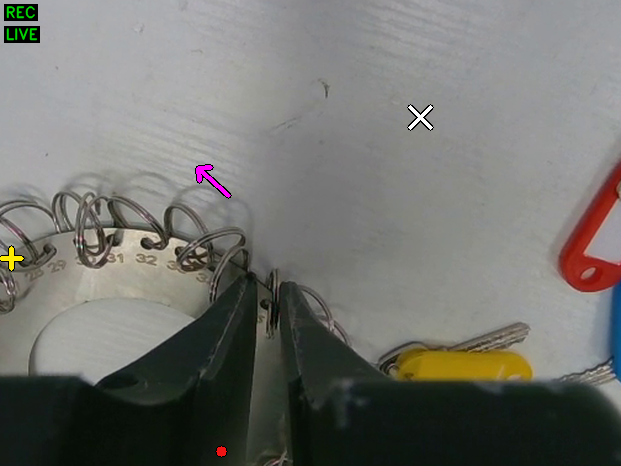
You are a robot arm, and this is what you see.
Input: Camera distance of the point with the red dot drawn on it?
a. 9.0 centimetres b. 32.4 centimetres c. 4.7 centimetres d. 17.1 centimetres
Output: a. 9.0 centimetres
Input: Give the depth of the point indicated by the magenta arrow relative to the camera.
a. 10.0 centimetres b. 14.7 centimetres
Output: b. 14.7 centimetres
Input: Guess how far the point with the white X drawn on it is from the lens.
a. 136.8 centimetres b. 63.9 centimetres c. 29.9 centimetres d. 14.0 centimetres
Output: d. 14.0 centimetres
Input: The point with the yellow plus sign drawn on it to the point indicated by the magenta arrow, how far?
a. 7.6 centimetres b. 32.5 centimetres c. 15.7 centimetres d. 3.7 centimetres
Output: a. 7.6 centimetres
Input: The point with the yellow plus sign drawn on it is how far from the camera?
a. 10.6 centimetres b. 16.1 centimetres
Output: b. 16.1 centimetres
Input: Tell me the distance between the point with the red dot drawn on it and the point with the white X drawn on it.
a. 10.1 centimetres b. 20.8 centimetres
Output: a. 10.1 centimetres
